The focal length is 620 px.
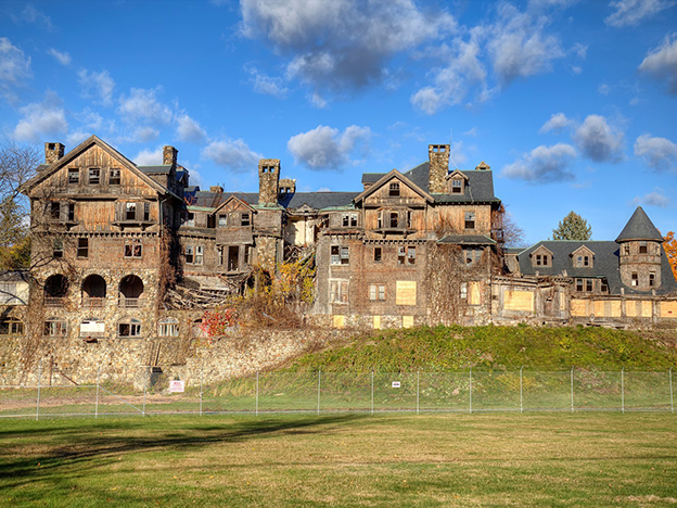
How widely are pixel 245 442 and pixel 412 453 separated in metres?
5.97

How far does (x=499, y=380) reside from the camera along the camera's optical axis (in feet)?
121

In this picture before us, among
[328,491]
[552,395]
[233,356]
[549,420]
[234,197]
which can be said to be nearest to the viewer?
[328,491]

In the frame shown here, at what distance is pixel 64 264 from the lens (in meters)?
49.7

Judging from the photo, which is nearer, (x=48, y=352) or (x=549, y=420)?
(x=549, y=420)

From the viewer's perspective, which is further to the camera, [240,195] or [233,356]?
[240,195]

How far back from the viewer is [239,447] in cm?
2041

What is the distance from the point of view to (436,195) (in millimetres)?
52176

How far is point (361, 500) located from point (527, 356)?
30153mm

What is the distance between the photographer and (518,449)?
65.7ft

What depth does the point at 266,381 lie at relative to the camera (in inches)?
1593

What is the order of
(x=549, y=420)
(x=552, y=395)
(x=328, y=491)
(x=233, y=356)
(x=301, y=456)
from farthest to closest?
(x=233, y=356) → (x=552, y=395) → (x=549, y=420) → (x=301, y=456) → (x=328, y=491)

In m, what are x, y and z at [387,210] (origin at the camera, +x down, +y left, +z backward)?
(-3.63, -4.08, -51.60)

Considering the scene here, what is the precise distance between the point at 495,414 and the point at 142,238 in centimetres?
3165

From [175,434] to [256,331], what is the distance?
21720 mm

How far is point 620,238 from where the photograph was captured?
2203 inches

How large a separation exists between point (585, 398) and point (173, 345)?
95.8ft

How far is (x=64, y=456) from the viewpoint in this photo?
18.8 meters

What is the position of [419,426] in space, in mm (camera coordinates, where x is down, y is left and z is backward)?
(7169, -3370, -26030)

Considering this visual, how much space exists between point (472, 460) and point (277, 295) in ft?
111

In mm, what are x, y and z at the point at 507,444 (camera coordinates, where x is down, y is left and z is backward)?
(6433, -5701, -21080)

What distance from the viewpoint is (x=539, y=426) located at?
25.8 metres

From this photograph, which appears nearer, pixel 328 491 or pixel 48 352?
pixel 328 491
